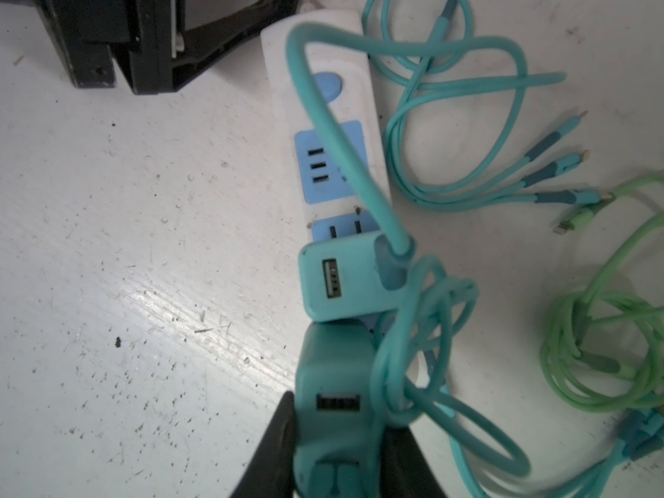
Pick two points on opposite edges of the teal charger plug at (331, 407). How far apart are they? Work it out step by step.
True size ≈ 1.9 cm
Edge pixels: (294, 407), (372, 409)
Apparent size = √((372 − 294)² + (409 − 407)²) = 78 px
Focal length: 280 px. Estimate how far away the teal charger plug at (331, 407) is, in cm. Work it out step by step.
Distance = focal length × true size ÷ apparent size = 280 × 1.9 ÷ 78 = 6.8 cm
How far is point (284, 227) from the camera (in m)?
0.168
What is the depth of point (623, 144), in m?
0.164
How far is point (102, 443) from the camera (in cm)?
17.4
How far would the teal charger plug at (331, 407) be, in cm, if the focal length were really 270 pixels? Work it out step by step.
Distance = focal length × true size ÷ apparent size = 270 × 1.9 ÷ 78 = 6.6 cm
